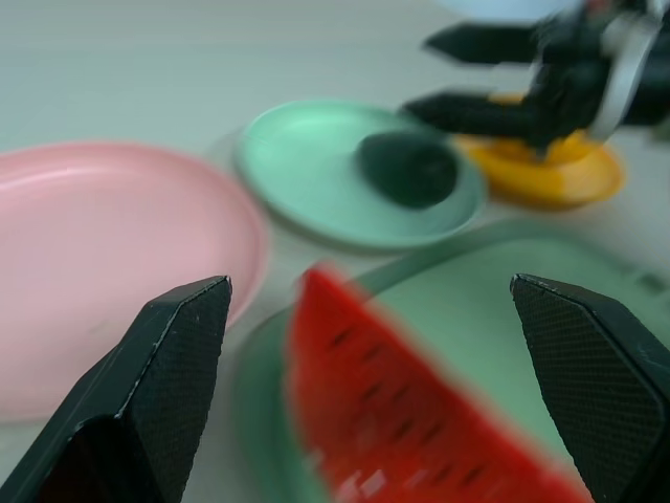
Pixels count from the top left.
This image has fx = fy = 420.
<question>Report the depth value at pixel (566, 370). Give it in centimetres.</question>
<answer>7.9</answer>
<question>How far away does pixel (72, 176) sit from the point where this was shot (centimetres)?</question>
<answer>27.2</answer>
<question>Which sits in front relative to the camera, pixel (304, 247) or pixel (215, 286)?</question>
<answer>pixel (215, 286)</answer>
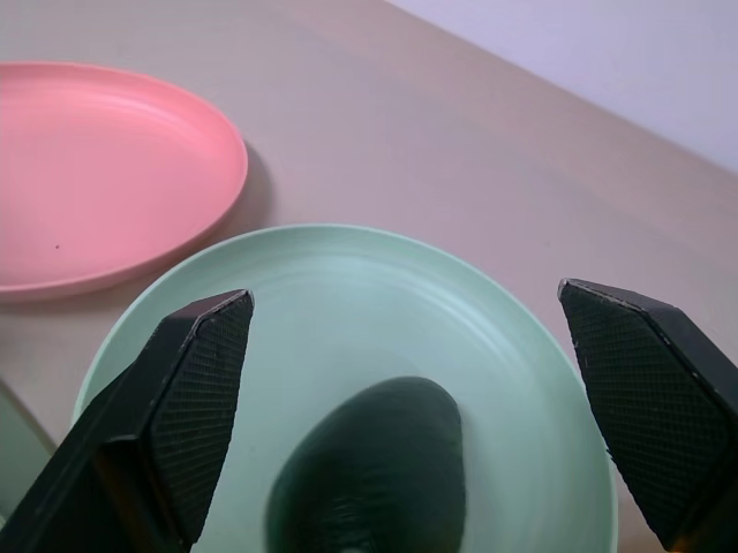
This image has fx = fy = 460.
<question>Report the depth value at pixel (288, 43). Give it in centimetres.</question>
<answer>45.3</answer>
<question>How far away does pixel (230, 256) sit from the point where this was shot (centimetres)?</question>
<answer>20.5</answer>
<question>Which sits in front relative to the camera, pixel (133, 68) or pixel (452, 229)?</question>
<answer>pixel (452, 229)</answer>
